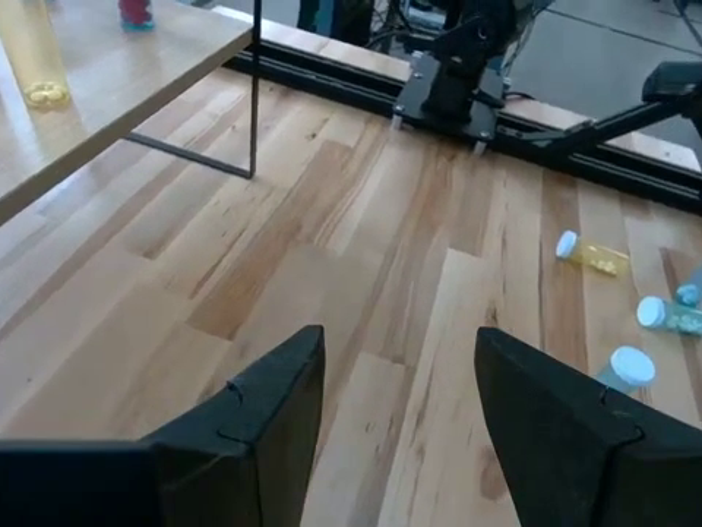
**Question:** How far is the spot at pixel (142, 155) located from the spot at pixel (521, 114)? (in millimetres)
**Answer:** approximately 478 mm

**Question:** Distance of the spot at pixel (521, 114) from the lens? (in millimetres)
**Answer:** approximately 638 mm

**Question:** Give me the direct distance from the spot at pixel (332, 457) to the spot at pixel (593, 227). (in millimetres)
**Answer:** approximately 382 mm

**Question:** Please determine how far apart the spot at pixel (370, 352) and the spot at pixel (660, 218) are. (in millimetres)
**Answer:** approximately 409 mm

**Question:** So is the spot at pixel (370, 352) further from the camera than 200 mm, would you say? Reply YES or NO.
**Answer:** YES

